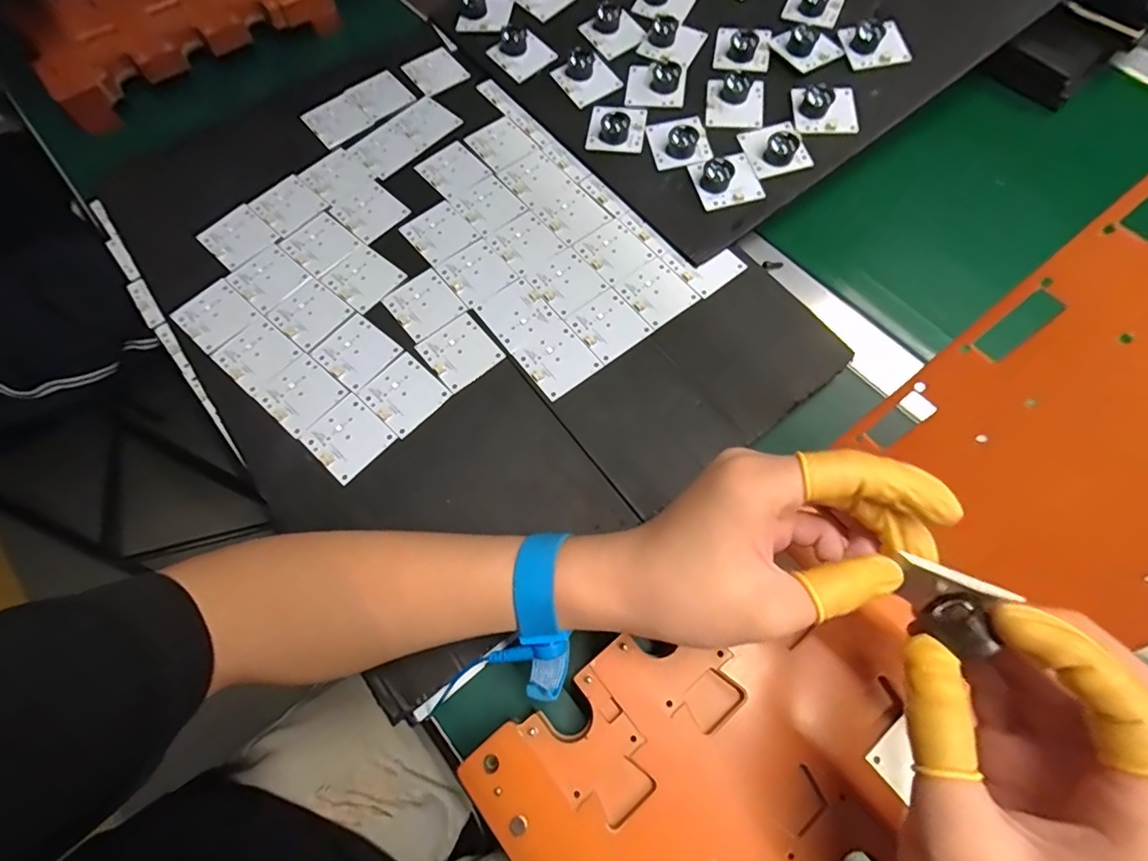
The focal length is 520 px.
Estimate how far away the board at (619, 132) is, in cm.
41.6
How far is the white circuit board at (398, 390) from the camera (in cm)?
34.4
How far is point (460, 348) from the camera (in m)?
0.353
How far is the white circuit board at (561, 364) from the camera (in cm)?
35.2
